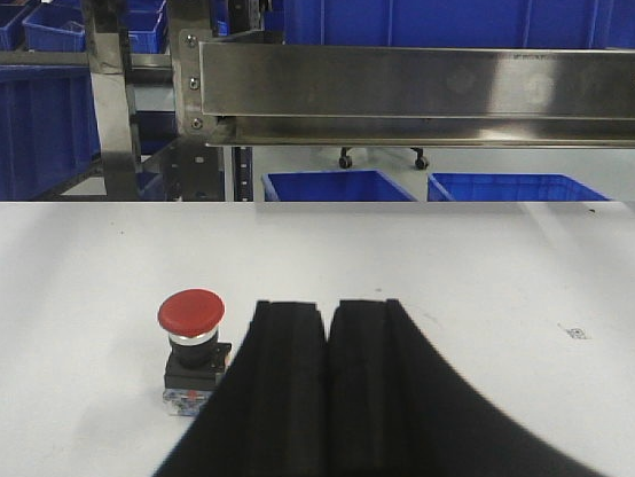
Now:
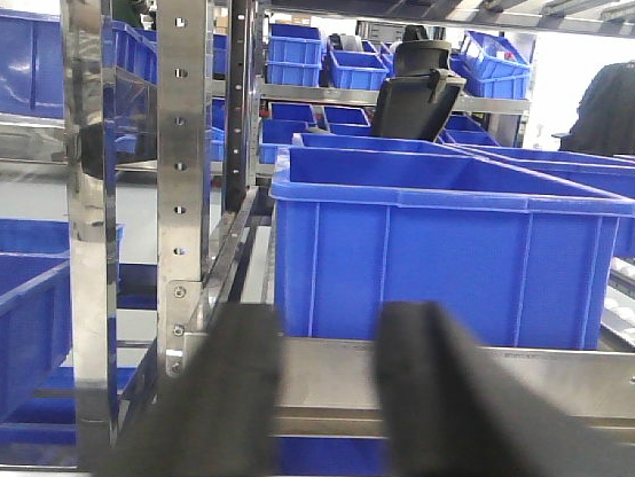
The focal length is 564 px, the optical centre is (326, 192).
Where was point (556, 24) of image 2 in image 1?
out of view
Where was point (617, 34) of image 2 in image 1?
out of view
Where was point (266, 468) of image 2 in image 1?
on the gripper
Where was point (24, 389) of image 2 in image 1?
[51, 171]
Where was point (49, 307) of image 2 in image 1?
[66, 99]
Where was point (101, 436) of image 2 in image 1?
[129, 188]
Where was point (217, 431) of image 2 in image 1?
on the gripper
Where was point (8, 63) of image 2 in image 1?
out of view
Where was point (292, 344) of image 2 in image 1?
[305, 51]
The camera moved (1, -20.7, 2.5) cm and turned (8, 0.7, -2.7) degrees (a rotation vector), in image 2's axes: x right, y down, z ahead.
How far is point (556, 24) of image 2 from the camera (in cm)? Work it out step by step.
Same point in image 1: out of view, so can't triangulate
Depth ≈ 151.5 cm
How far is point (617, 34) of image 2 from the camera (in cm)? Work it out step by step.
Same point in image 1: out of view, so can't triangulate
Depth ≈ 157.5 cm
